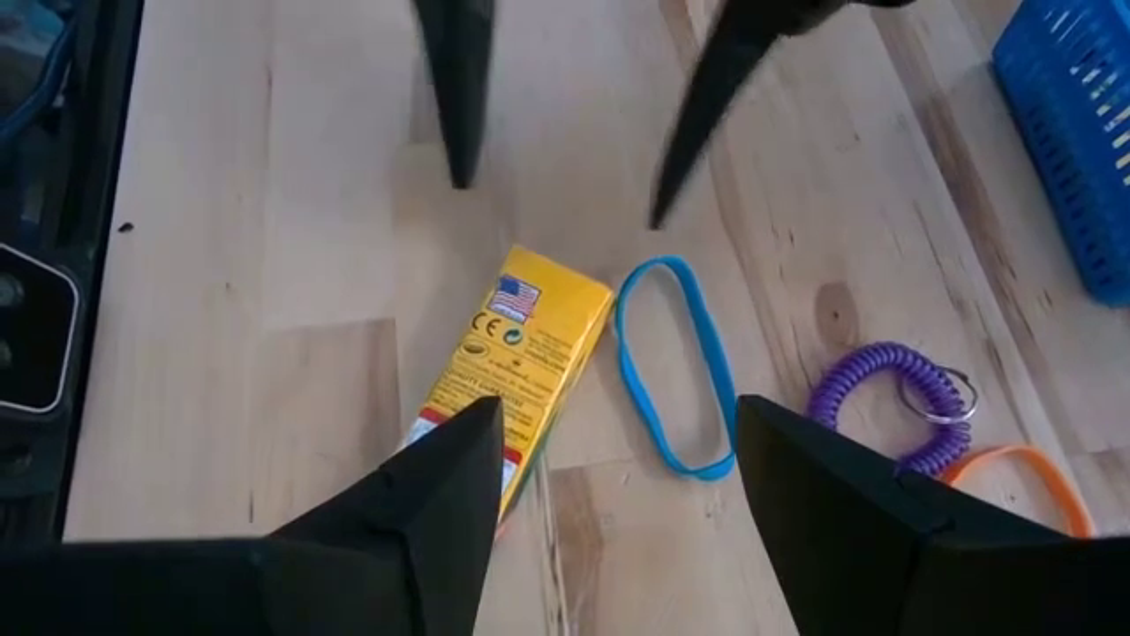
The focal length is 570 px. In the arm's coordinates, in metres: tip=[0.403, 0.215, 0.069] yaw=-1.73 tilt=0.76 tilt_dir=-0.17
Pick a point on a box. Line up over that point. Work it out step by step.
Box: at (504, 370)
Going straight down, the gripper lands at: (607, 469)
Offset right in the image ≈ -0.032 m
Offset up in the image ≈ 0.027 m
Image right, in the arm's axes = (cos(yaw), sin(yaw)) = (cos(-1.73), sin(-1.73)) = (-0.159, -0.987)
Image up, in the arm's axes = (-sin(yaw), cos(yaw)) = (0.987, -0.159)
Move = offset right × image right + offset up × image up = -0.032 × (-0.159, -0.987) + 0.027 × (0.987, -0.159) = (0.032, 0.027) m
Target = tip + move = (0.403, 0.215) + (0.032, 0.027) = (0.435, 0.242) m
Distance to move = √(0.032² + 0.027²) = 0.042 m
Lined up before moving (within 0.02 m)? 0.042 ≥ 0.02, so no
